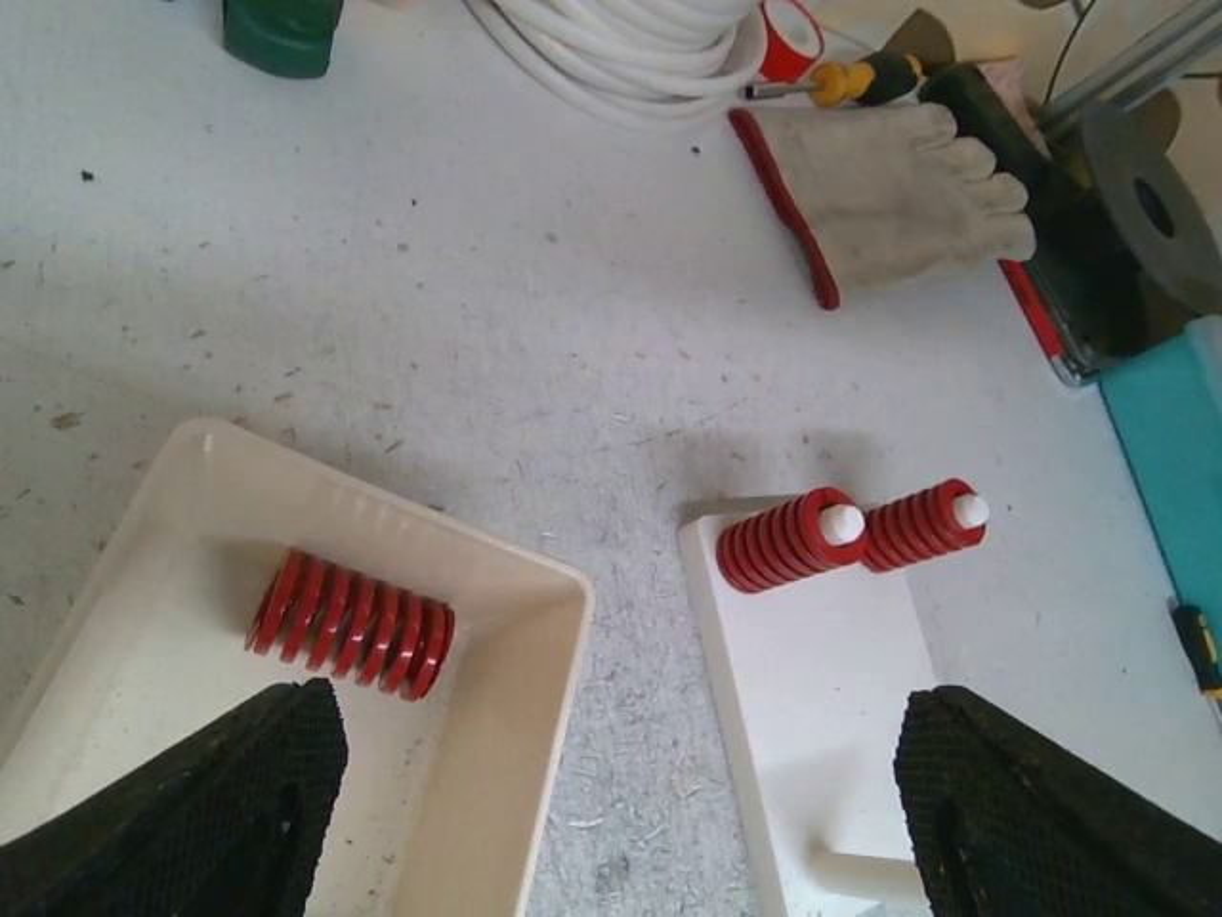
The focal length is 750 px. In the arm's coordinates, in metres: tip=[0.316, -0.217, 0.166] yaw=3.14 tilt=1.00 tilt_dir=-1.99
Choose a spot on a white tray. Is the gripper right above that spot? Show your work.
White tray: pixel (447, 782)
Spot straight below the gripper: (350, 776)
Gap right in the image ~ 0.026 m
Gap up in the image ~ -0.001 m
Image right, in the arm's axes = (cos(yaw), sin(yaw)) = (cos(3.14), sin(3.14)) = (-1.000, 0.002)
Image up, in the arm's axes = (-sin(yaw), cos(yaw)) = (-0.002, -1.000)
Move = gap right * image right + gap up * image up = 0.026 * (-1.000, 0.002) + (-0.001) * (-0.002, -1.000) = (-0.026, 0.001) m
Goal = tip + move = (0.316, -0.217) + (-0.026, 0.001) = (0.290, -0.216) m
Length of the move = sqrt((-0.026)**2 + 0.001**2) = 0.026 m
Lined up (within 0.02 m)? 0.026 >= 0.02, so no
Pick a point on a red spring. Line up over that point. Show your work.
Red spring: pixel (358, 621)
Spot straight below the gripper: (350, 776)
Gap right in the image ~ -0.010 m
Gap up in the image ~ 0.039 m
Image right, in the arm's axes = (cos(yaw), sin(yaw)) = (cos(3.14), sin(3.14)) = (-1.000, 0.002)
Image up, in the arm's axes = (-sin(yaw), cos(yaw)) = (-0.002, -1.000)
Move = gap right * image right + gap up * image up = -0.010 * (-1.000, 0.002) + 0.039 * (-0.002, -1.000) = (0.010, -0.039) m
Goal = tip + move = (0.316, -0.217) + (0.010, -0.039) = (0.326, -0.256) m
Length of the move = sqrt(0.010**2 + (-0.039)**2) = 0.040 m
Lined up already (within 0.02 m)? 0.040 >= 0.02, so no
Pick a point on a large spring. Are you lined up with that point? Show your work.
Large spring: pixel (940, 520)
Spot straight below the gripper: (350, 776)
Gap right in the image ~ 0.208 m
Gap up in the image ~ 0.099 m
Image right, in the arm's axes = (cos(yaw), sin(yaw)) = (cos(3.14), sin(3.14)) = (-1.000, 0.002)
Image up, in the arm's axes = (-sin(yaw), cos(yaw)) = (-0.002, -1.000)
Move = gap right * image right + gap up * image up = 0.208 * (-1.000, 0.002) + 0.099 * (-0.002, -1.000) = (-0.208, -0.099) m
Goal = tip + move = (0.316, -0.217) + (-0.208, -0.099) = (0.108, -0.316) m
Length of the move = sqrt((-0.208)**2 + (-0.099)**2) = 0.230 m
Lined up (within 0.02 m)? 0.230 >= 0.02, so no
